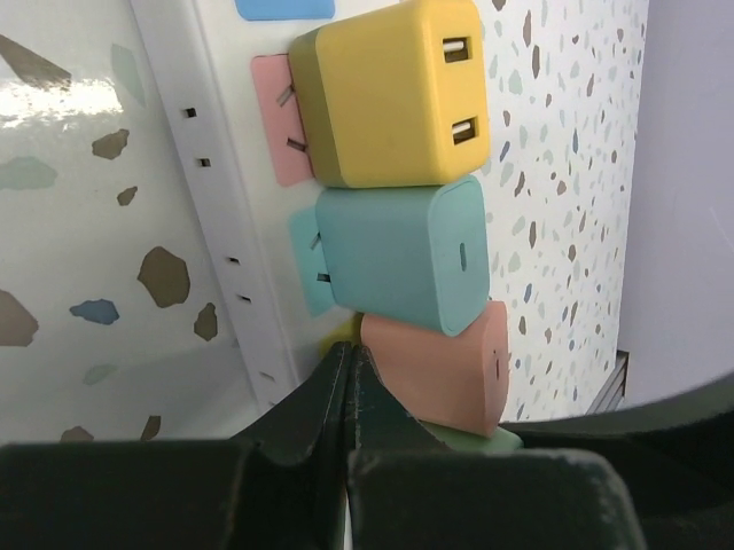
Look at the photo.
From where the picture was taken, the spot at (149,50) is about 12 centimetres away.
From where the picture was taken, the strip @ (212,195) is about 12 centimetres away.
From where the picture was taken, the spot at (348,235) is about 13 centimetres away.
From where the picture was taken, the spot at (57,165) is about 11 centimetres away.
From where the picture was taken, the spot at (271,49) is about 12 centimetres away.
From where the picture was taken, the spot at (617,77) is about 43 centimetres away.
